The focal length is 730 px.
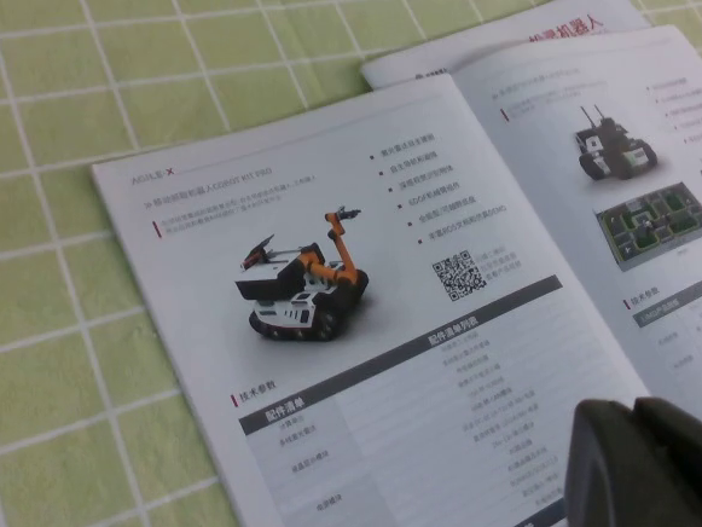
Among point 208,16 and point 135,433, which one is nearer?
point 135,433

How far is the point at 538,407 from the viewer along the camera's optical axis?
362 mm

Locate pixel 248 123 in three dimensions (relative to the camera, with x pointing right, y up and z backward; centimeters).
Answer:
(-5.6, 7.6, -39.6)

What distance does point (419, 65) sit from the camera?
45.3 centimetres

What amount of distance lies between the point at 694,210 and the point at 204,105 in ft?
0.983

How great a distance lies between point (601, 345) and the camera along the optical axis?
39.0cm

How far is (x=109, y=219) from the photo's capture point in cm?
34.6

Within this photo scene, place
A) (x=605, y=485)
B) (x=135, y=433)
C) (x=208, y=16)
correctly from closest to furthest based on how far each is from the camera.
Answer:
(x=605, y=485)
(x=135, y=433)
(x=208, y=16)

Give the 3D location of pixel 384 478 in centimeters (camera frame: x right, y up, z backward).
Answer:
(1.5, -9.6, -32.5)

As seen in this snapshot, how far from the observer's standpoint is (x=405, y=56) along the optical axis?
0.453m

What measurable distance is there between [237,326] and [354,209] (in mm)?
94

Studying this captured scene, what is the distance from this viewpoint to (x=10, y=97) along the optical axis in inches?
14.24

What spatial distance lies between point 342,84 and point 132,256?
0.549ft

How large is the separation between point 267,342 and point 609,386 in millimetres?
178

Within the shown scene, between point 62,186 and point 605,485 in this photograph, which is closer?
point 605,485

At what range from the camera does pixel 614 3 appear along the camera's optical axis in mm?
543

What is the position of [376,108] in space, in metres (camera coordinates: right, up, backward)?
(0.015, 0.090, -0.425)

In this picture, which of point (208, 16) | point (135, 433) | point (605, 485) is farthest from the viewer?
point (208, 16)

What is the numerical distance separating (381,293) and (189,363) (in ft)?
0.336

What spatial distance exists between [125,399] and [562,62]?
0.354 metres

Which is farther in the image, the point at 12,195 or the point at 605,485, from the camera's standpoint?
the point at 12,195

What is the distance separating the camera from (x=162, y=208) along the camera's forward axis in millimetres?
355

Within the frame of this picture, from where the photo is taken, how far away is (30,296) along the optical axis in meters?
0.318
